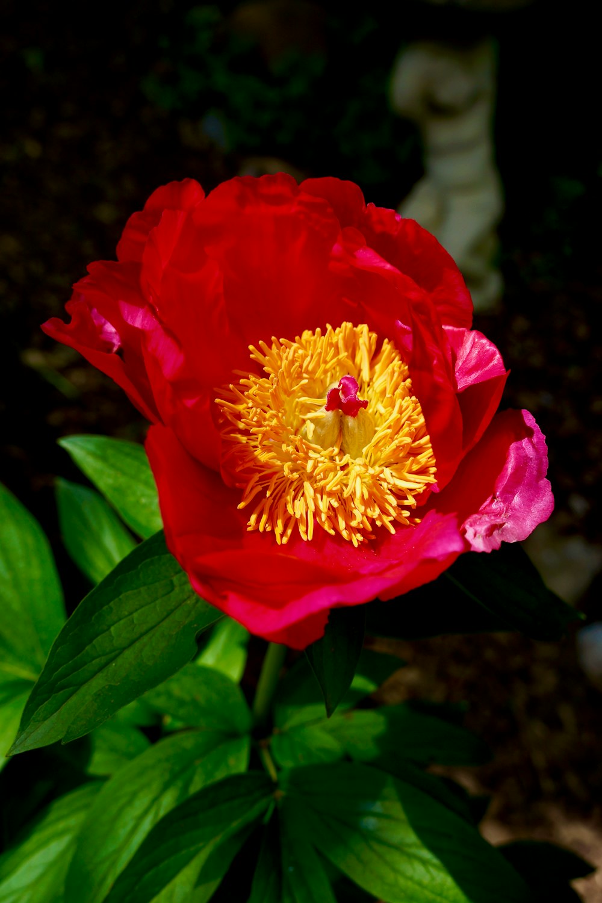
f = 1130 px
width of the flower center in scene: 2.3 inches
range to the flower center: 13.1 inches
camera-to-red petal seen at (290, 567) distance: 10.9 inches
